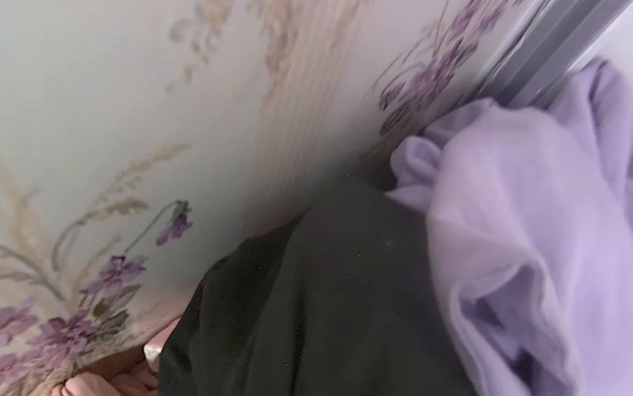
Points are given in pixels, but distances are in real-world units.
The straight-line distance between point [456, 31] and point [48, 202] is 0.20 m.
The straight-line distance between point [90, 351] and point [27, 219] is 0.10 m.
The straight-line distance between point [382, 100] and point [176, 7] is 0.15 m.
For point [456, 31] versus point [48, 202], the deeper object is point [456, 31].
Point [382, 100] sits 0.23 m from the camera.
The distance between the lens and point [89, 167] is 0.10 m.
